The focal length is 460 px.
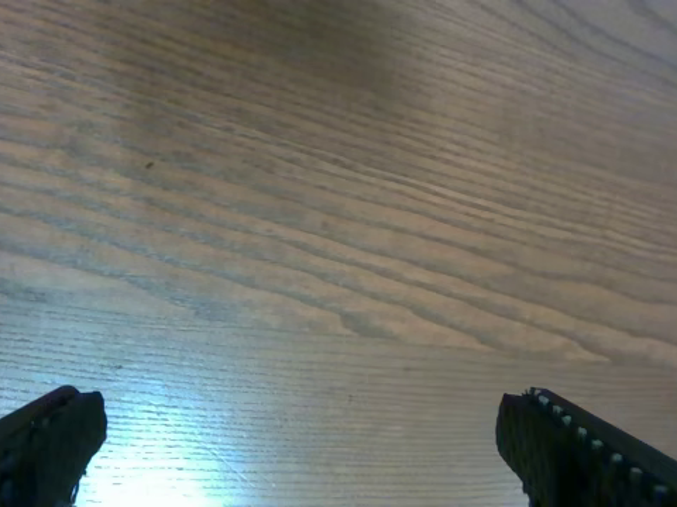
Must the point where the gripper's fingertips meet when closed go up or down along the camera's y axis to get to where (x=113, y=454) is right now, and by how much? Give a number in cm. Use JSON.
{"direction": "down", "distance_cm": 6.6}

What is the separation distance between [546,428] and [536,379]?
9.70 inches

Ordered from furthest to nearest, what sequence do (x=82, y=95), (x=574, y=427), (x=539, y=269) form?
(x=539, y=269), (x=82, y=95), (x=574, y=427)

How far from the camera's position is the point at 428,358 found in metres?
0.280

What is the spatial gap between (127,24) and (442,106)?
0.170 metres

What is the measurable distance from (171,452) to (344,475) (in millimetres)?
101

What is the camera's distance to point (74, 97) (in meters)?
0.197

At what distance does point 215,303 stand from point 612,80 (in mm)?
291

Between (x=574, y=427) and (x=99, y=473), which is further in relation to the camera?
(x=99, y=473)

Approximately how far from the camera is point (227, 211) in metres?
0.228

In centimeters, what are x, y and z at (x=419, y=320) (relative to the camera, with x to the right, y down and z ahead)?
(4.7, 4.0, 27.6)

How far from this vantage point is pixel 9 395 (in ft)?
0.650

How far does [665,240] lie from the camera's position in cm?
34.5

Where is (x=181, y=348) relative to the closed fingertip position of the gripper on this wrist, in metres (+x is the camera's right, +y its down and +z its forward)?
(-0.071, 0.014, 0.131)

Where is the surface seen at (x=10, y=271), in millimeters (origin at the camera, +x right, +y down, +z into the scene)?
(-147, 8, 194)

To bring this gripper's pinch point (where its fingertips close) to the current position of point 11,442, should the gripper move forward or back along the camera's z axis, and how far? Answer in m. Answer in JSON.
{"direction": "back", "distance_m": 0.025}

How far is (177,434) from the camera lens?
0.750ft

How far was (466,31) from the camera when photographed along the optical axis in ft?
0.879

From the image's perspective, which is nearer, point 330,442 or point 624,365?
point 330,442

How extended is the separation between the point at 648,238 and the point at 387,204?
208 mm

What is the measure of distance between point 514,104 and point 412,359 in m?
0.166

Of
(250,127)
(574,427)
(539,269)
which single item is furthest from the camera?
(539,269)

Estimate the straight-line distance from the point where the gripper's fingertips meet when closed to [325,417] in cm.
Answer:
17.4

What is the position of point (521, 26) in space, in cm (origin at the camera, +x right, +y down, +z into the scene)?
(10.9, -13.6, 28.1)

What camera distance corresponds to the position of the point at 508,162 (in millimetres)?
288

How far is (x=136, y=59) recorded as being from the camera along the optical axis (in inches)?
8.07

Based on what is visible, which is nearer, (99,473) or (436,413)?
(99,473)
